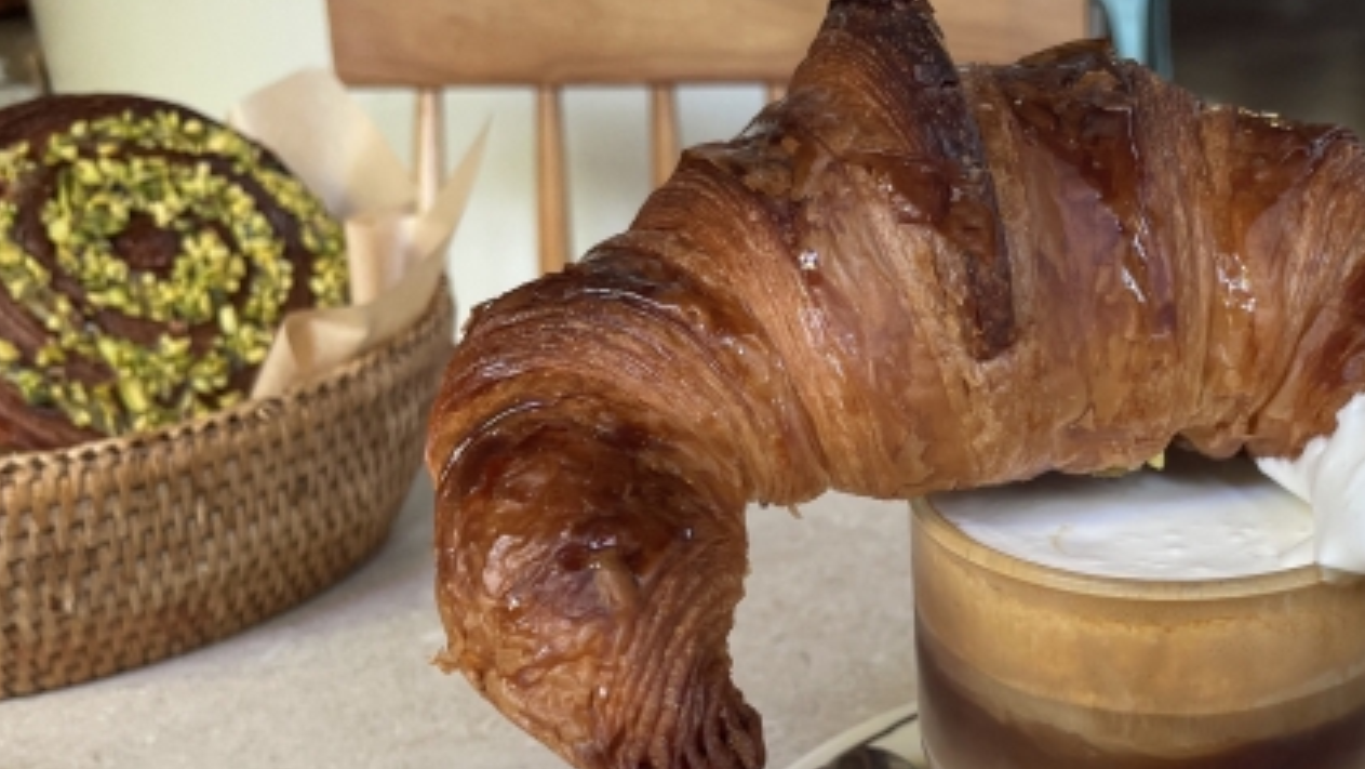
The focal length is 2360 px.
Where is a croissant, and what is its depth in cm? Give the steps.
Location: (886, 358)
Opposite edges: (439, 562), (1343, 134)
Apparent size = sqrt((1343 - 439)**2 + (562 - 134)**2) = 1000 px
Physical size ~ 15.2 cm
Distance = focal length * physical size / apparent size = 2360 * 15.2 / 1000 = 35.9 cm
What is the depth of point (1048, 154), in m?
0.365
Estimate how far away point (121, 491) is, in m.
0.496
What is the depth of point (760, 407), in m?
0.357
